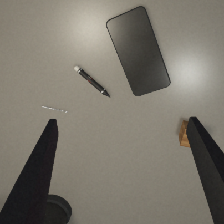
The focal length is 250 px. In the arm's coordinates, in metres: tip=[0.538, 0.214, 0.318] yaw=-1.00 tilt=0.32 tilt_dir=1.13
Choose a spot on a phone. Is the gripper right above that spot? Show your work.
Phone: pixel (138, 51)
Going straight down, the gripper lands at: (140, 50)
Offset right in the image ≈ -0.002 m
Offset up in the image ≈ -0.002 m
Image right, in the arm's axes = (cos(yaw), sin(yaw)) = (cos(-1.00), sin(-1.00)) = (0.540, -0.841)
Image up, in the arm's axes = (-sin(yaw), cos(yaw)) = (0.841, 0.540)
Move = offset right × image right + offset up × image up = -0.002 × (0.540, -0.841) + (-0.002) × (0.841, 0.540) = (-0.003, 0.001) m
Target = tip + move = (0.538, 0.214) + (-0.003, 0.001) = (0.535, 0.215) m
Length of the move = √((-0.003)² + 0.001²) = 0.003 m
Lined up (within 0.02 m)? 0.003 < 0.02, so yes
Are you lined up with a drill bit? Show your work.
Drill bit: pixel (53, 109)
Going straight down, the gripper lands at: (140, 50)
Offset right in the image ≈ -0.175 m
Offset up in the image ≈ -0.124 m
Image right, in the arm's axes = (cos(yaw), sin(yaw)) = (cos(-1.00), sin(-1.00)) = (0.540, -0.841)
Image up, in the arm's axes = (-sin(yaw), cos(yaw)) = (0.841, 0.540)
Move = offset right × image right + offset up × image up = -0.175 × (0.540, -0.841) + (-0.124) × (0.841, 0.540) = (-0.199, 0.080) m
Target = tip + move = (0.538, 0.214) + (-0.199, 0.080) = (0.339, 0.294) m
Length of the move = √((-0.199)² + 0.080²) = 0.214 m
Lined up (within 0.02 m)? 0.214 ≥ 0.02, so no
